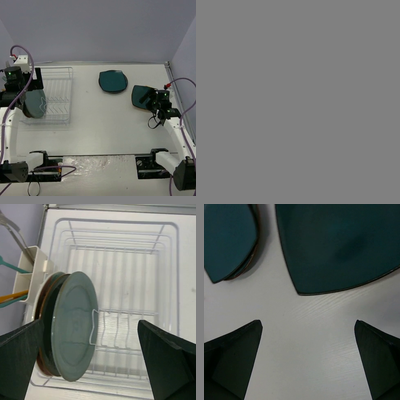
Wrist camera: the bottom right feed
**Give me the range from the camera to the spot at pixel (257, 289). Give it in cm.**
35

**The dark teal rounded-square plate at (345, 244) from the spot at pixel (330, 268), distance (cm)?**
4

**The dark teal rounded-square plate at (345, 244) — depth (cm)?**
22

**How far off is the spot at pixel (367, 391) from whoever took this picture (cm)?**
26

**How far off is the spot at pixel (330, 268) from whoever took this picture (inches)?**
9

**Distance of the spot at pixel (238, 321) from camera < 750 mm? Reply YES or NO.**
YES

